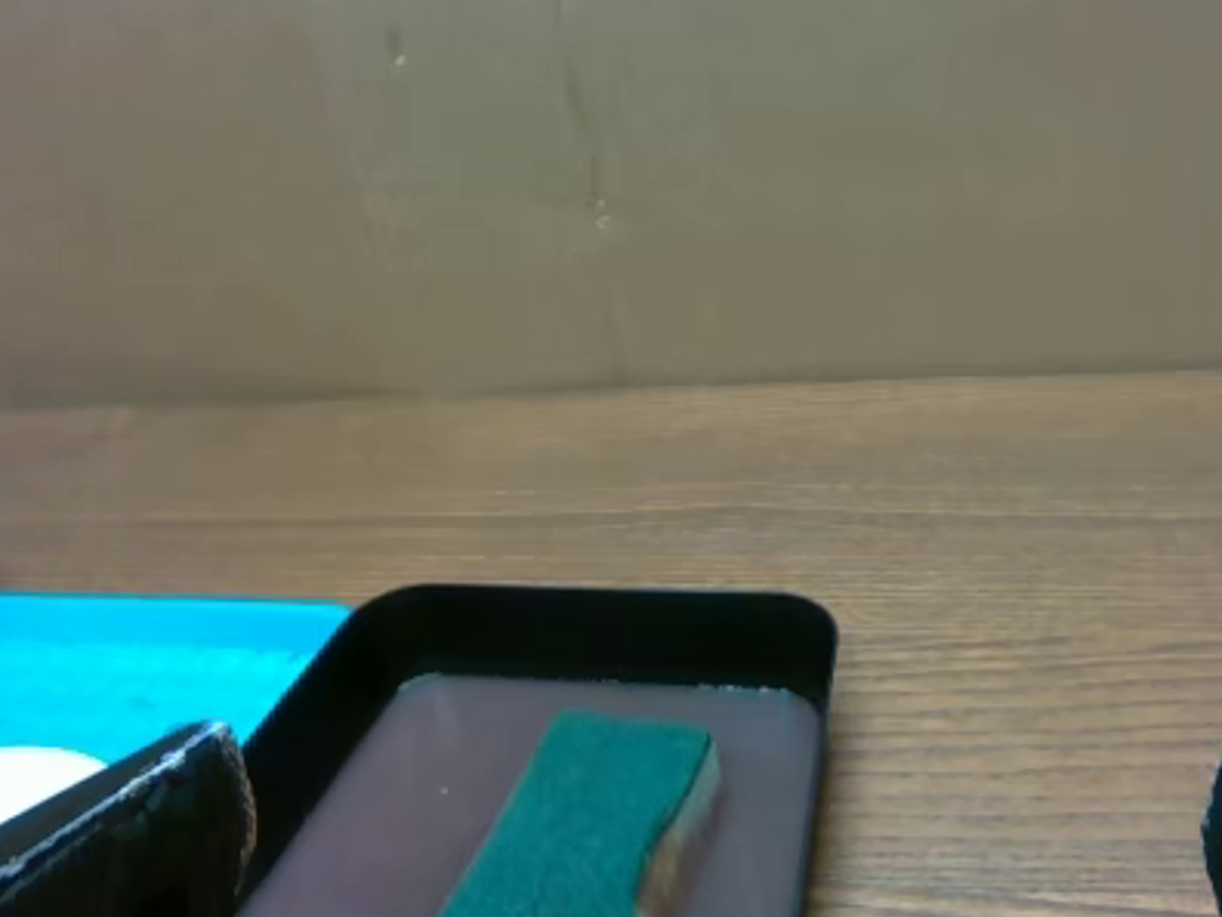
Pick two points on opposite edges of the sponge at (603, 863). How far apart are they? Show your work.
Physical size: about 5.5 cm
Edges: (498, 822), (673, 890)
Size in the image = sqrt((673 - 498)^2 + (890 - 822)^2) = 188 px
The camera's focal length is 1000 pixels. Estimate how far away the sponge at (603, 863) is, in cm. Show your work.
Distance from the camera = focal length * physical size / size in the image = 1000 * 5.5 / 188 = 29.3 cm
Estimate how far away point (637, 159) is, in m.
0.585
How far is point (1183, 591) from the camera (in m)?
0.406
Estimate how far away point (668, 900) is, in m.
0.281
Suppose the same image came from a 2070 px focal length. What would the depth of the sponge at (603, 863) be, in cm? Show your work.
Distance from the camera = focal length * physical size / size in the image = 2070 * 5.5 / 188 = 60.6 cm
